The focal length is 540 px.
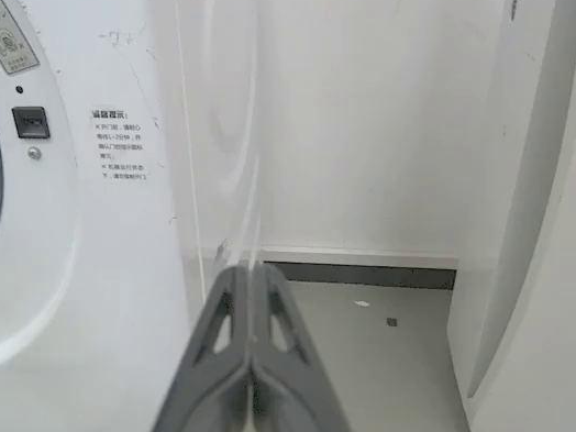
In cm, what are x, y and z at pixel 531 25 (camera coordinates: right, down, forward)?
(22.3, -17.5, 53.0)

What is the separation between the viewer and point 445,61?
811 mm

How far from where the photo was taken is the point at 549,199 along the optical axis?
52.5 cm

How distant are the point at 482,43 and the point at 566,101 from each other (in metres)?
0.32

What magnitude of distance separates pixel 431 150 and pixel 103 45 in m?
0.65

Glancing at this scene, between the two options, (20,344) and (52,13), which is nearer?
(52,13)

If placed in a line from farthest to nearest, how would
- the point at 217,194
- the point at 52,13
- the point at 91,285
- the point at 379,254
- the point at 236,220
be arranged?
1. the point at 379,254
2. the point at 236,220
3. the point at 217,194
4. the point at 91,285
5. the point at 52,13

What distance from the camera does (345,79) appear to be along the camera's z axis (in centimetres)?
83.9

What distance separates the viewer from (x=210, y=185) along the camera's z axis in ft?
1.56

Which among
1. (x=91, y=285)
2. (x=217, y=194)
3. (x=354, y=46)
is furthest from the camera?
(x=354, y=46)

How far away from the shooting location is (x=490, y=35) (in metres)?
0.79

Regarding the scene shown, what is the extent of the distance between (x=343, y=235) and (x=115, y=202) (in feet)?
2.11

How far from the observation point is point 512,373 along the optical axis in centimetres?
62.7

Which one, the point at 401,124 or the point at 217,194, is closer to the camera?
the point at 217,194

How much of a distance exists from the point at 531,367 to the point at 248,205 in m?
0.39

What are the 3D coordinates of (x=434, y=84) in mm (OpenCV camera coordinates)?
(213, -192, 829)

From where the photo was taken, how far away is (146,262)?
0.38 metres

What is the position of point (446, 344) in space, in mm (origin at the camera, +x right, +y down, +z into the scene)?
(251, 205, 874)

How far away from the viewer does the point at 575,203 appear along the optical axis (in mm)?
510

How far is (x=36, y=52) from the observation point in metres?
0.34

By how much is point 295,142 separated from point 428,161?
0.695ft

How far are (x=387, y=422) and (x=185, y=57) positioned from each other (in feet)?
1.88

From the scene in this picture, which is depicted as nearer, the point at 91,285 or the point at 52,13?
the point at 52,13
